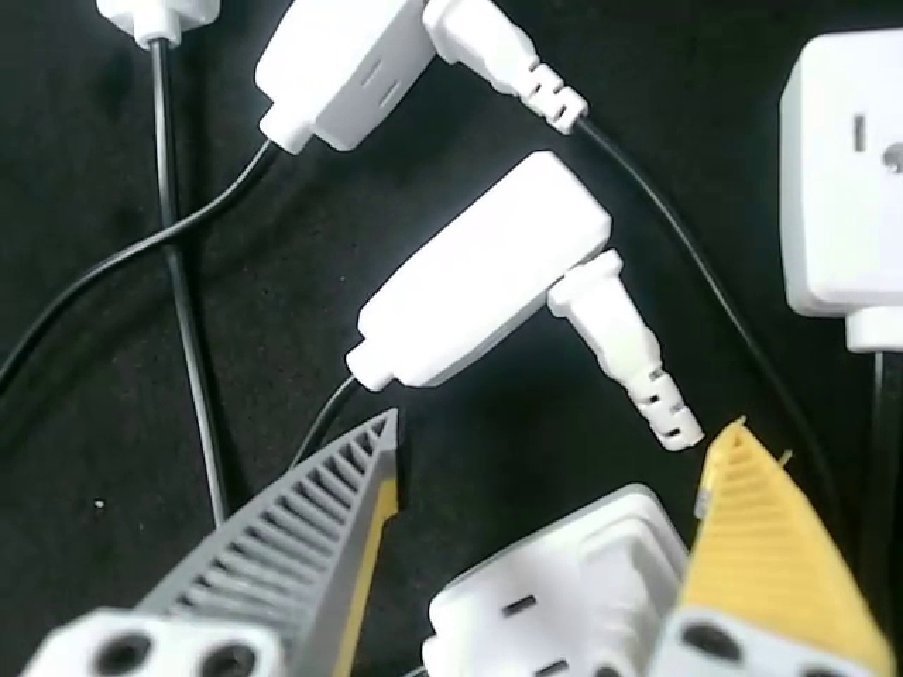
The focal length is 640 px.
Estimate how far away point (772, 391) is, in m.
0.124
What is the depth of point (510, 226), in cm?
11.4
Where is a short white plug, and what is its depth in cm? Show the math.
Location: (471, 31)
Endpoints: (487, 81), (527, 37)
Apparent span = sqrt((527 - 487)^2 + (81 - 37)^2) = 59 px
Real span ≈ 1.2 cm
Distance from the camera = focal length * real span / apparent span = 640 * 1.2 / 59 = 13.0 cm
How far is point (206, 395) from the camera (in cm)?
15.8
